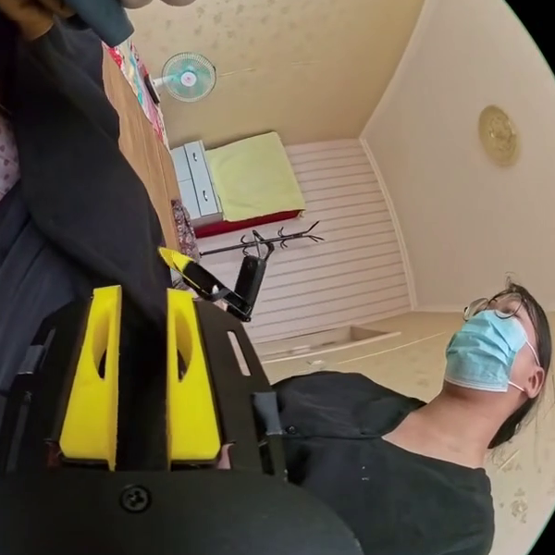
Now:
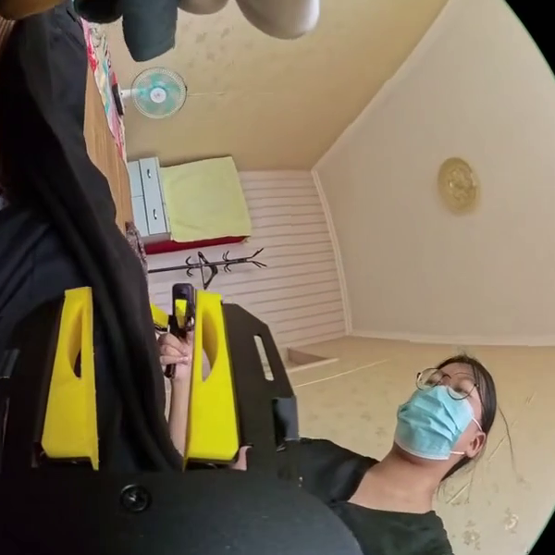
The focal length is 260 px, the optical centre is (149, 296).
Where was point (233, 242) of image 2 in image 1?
[287, 218]
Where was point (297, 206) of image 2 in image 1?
[349, 176]
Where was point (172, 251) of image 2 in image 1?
[225, 231]
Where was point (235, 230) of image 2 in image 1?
[288, 205]
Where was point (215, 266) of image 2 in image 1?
[271, 243]
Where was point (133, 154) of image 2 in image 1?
[176, 139]
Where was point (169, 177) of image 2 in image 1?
[216, 158]
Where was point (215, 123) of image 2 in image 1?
[252, 100]
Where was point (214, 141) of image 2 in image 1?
[254, 118]
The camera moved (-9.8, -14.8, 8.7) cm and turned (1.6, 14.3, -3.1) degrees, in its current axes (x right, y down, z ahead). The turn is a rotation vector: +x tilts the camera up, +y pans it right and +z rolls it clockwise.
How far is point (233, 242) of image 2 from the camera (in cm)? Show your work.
Same point in image 1: (287, 218)
Lens distortion: too large to triangulate
Depth by eye: about 383.0 cm
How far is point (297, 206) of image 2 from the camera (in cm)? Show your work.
Same point in image 1: (349, 176)
Lens distortion: too large to triangulate
Depth by eye: about 384.7 cm
